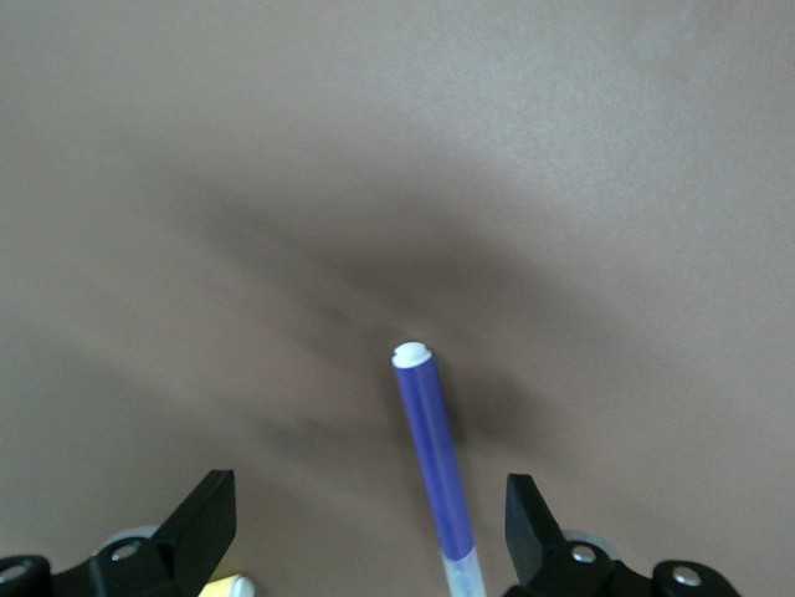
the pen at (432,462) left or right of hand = right
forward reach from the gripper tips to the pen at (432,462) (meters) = 0.035
